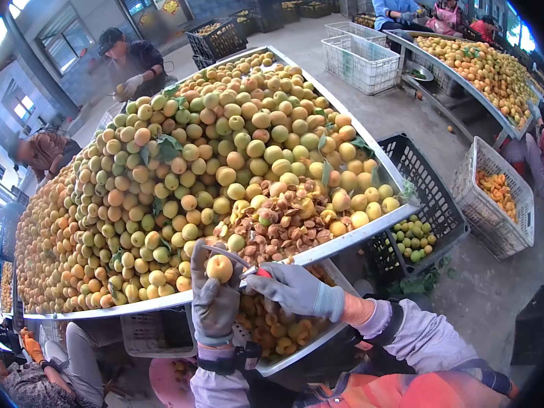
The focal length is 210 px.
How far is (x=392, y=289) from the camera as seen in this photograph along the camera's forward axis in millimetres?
696

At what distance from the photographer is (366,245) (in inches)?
30.63

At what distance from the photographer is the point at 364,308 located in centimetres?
23.9

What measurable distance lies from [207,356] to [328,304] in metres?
0.211

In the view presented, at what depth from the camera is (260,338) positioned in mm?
563

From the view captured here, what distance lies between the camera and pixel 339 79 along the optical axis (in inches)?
52.96

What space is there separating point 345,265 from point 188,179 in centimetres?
66.0

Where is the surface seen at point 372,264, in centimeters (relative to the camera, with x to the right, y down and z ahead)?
(40.0, 24.0, 73.9)

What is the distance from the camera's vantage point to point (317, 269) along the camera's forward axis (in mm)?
629

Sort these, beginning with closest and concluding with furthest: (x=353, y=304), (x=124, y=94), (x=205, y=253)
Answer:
(x=353, y=304) → (x=205, y=253) → (x=124, y=94)

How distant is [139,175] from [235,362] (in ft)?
1.466

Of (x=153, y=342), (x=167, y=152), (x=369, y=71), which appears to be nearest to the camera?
(x=167, y=152)

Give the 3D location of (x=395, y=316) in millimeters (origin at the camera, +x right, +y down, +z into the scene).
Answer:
(178, 159, 229)

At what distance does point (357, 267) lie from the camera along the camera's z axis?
2.514 feet

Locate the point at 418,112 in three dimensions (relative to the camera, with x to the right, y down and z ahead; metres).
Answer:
(1.038, -0.637, 1.098)

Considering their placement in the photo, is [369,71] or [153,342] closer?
[153,342]

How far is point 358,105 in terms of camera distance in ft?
3.981

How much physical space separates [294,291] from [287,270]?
0.033 metres

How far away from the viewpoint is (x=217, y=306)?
0.279m

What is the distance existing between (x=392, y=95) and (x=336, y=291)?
1.616 m

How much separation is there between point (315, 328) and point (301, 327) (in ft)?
0.141

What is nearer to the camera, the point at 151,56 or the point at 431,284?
the point at 431,284

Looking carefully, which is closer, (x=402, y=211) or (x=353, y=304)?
(x=353, y=304)
